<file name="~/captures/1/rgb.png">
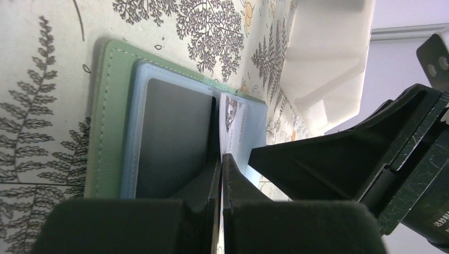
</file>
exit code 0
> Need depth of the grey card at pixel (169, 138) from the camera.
Somewhere near 10.5cm.
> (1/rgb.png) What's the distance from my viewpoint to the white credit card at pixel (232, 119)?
I'd say 15.6cm.
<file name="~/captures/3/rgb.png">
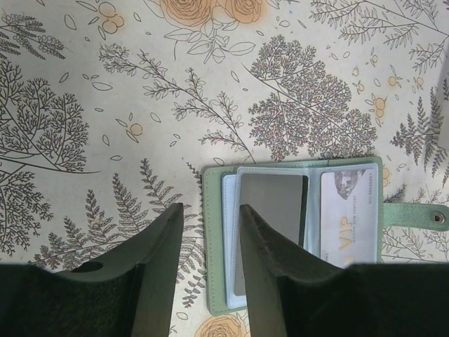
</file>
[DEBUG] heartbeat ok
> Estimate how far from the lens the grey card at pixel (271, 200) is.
Approximately 21.4cm.
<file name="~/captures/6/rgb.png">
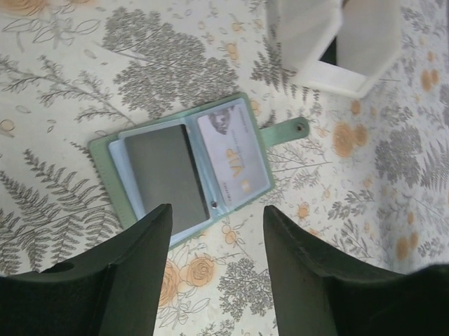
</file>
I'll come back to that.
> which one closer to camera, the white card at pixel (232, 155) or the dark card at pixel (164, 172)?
The dark card, it seems.
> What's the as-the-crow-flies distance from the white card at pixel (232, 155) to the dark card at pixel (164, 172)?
About 7.0cm, straight-line.
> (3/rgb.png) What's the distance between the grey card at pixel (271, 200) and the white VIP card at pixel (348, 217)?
Around 7.1cm.
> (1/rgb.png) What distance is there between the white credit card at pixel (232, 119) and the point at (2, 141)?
~11.5cm
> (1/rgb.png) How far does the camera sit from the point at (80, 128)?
Approximately 7.8cm.
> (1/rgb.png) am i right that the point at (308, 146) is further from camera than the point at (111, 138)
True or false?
True
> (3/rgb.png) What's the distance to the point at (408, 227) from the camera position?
Depth: 26.0cm.
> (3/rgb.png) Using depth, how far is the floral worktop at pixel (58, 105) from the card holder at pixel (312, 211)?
Roughly 18.4cm.
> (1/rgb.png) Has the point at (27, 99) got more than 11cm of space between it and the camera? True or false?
False
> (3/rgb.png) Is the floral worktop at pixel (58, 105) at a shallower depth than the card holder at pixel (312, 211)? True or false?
True
